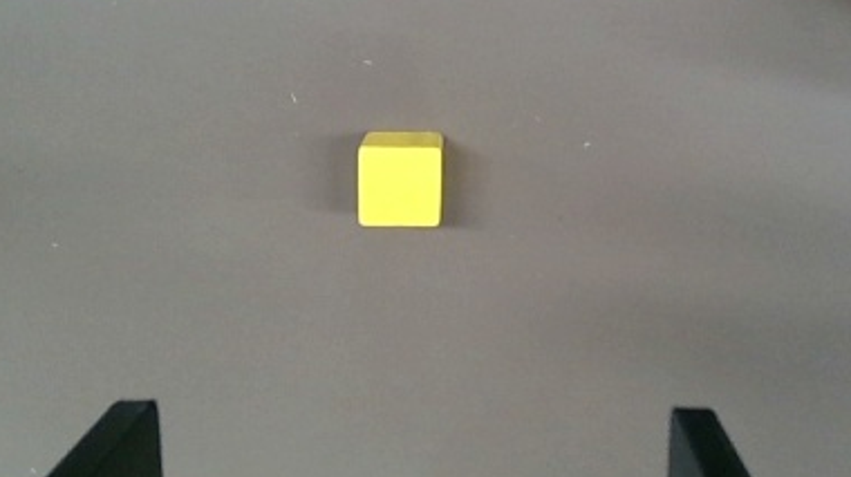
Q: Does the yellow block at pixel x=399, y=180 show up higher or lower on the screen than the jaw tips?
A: higher
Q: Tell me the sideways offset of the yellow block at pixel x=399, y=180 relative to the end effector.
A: left: 3.4 cm
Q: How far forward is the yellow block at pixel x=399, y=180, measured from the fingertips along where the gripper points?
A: 35.8 cm
